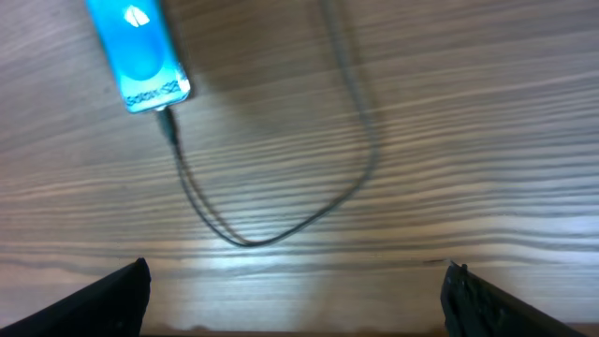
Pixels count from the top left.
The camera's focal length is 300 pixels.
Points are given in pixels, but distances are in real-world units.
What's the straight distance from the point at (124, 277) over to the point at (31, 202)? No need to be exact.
Approximately 401 millimeters
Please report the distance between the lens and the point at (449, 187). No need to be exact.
Approximately 245 millimeters
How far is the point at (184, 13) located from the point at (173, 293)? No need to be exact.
Approximately 302 millimeters
